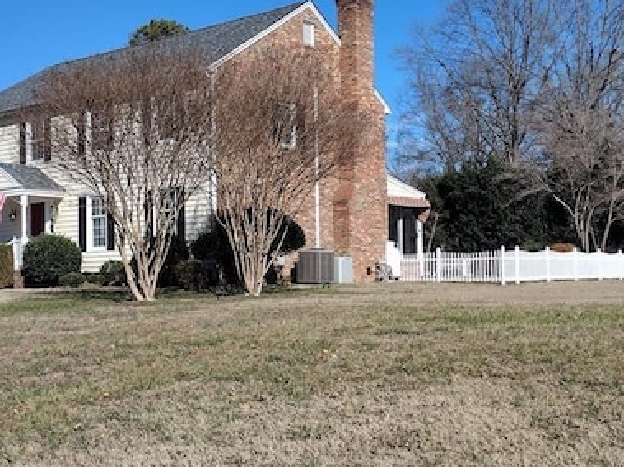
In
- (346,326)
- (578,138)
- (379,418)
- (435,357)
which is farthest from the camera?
(578,138)

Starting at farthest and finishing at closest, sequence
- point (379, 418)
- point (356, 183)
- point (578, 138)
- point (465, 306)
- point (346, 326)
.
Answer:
point (578, 138), point (356, 183), point (465, 306), point (346, 326), point (379, 418)

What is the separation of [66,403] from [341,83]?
1775 cm

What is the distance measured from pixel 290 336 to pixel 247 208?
8.40 m

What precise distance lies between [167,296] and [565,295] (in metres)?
7.79

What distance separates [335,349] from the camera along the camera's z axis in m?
7.66

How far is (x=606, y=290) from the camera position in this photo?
637 inches

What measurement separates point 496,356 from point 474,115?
34.4 meters

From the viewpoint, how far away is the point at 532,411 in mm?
5143

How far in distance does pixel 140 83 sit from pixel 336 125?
4260 mm

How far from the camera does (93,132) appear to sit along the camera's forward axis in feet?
50.1

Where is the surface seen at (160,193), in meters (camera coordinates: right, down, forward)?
(-2.90, -0.77, 15.84)

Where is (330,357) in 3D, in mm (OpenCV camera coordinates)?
(159, 1090, 7246)

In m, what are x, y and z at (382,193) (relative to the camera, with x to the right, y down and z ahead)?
(2.06, -1.18, 24.06)

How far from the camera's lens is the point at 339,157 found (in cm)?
1789

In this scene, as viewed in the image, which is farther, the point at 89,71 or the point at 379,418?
the point at 89,71

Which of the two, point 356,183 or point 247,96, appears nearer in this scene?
point 247,96

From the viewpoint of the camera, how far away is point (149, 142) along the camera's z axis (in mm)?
15448

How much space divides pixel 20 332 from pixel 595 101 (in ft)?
105

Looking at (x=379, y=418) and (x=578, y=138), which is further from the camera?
(x=578, y=138)

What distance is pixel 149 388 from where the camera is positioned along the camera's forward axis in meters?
6.59

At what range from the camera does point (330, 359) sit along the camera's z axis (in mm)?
7172

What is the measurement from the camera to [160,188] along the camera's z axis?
1581cm
